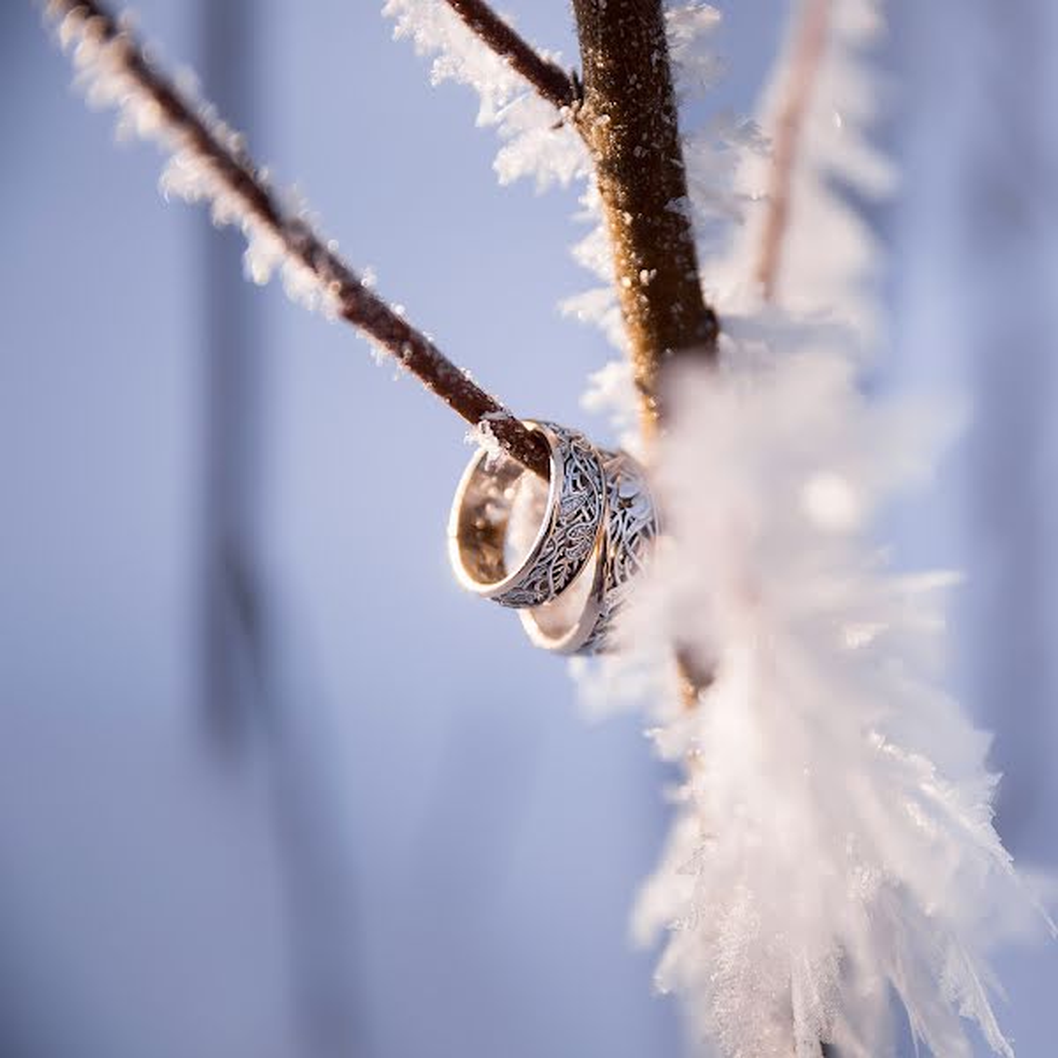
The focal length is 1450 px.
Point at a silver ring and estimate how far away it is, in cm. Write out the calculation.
Location: (607, 568)
Edge pixels: (563, 653), (644, 473)
Span in the image = √((644 - 563)² + (653 - 473)²) = 197 px
Real span ≈ 2.2 cm
Depth = focal length · real span / span in the image = 1450 · 2.2 / 197 = 16.2 cm
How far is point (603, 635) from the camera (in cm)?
16.2
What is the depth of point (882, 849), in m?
0.15
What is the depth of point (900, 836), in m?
0.15
